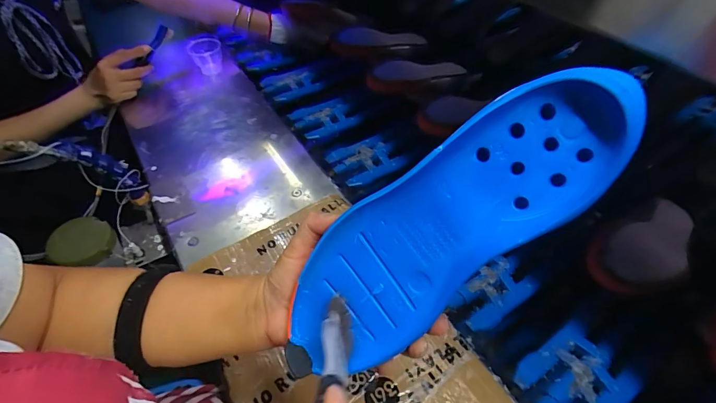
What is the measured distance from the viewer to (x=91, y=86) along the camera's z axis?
0.66m

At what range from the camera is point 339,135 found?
682 mm

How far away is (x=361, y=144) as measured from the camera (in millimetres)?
653

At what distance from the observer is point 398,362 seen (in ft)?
1.24

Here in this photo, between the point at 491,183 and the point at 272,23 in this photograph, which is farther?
the point at 272,23

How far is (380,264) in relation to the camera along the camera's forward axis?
0.25m

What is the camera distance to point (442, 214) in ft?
0.74

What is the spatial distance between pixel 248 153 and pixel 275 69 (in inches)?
12.00

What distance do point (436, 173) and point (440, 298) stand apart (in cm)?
8.1

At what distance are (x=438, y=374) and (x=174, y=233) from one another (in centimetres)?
38.1

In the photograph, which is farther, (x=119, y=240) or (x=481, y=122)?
(x=119, y=240)

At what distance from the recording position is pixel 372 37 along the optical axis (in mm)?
745

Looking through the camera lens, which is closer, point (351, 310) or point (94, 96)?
point (351, 310)

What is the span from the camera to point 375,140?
2.170ft

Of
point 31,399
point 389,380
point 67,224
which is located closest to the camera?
point 31,399

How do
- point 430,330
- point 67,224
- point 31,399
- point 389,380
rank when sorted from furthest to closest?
point 67,224, point 389,380, point 430,330, point 31,399

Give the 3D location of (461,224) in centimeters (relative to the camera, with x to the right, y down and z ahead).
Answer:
(6.4, 1.4, 22.2)

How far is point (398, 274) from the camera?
244 mm

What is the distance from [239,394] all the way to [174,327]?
0.13 meters

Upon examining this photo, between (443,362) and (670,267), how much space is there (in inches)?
10.68

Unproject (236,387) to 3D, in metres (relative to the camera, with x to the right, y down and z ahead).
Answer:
(-0.123, 0.187, 0.365)

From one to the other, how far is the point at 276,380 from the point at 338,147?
404 millimetres

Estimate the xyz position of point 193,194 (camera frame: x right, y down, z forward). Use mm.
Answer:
(-246, -11, 539)
